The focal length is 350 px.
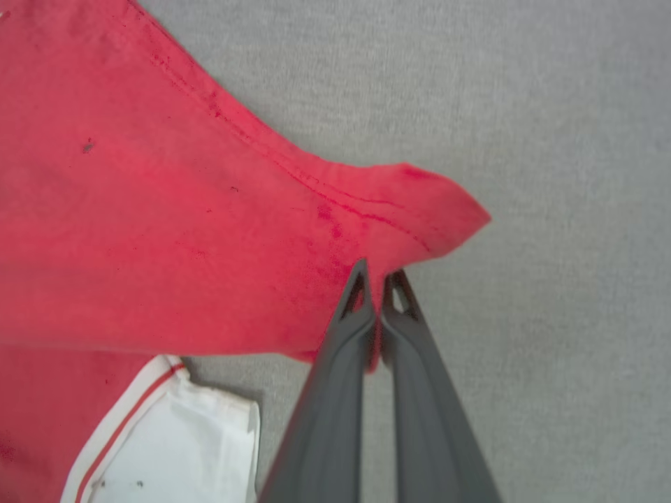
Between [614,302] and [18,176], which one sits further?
[18,176]

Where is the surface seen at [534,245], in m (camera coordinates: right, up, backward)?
(0.117, 0.004, -0.190)

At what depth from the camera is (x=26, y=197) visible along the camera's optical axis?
0.705 ft

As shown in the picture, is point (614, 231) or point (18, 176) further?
point (18, 176)

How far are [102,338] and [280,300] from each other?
0.107 meters

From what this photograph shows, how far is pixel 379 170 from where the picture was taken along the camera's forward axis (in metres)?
0.195

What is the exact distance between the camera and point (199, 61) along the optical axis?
21.1cm

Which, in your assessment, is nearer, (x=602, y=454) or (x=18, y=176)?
(x=602, y=454)

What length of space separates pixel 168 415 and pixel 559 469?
232mm

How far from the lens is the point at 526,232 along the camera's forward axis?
0.191 metres

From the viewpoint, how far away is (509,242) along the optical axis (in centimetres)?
19.1

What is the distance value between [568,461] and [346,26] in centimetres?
29.8

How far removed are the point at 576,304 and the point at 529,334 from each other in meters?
0.034

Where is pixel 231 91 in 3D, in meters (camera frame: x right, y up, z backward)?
(-0.062, 0.095, -0.208)

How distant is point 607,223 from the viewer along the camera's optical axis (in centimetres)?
18.9

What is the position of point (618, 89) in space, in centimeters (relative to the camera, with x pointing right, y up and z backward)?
(17.8, 10.3, -19.2)

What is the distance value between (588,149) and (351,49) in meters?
0.157

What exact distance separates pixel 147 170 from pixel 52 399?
0.149 metres

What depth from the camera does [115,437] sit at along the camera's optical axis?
20.6 cm

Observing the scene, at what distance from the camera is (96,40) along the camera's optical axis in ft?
0.720

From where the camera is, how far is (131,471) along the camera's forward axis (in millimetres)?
204
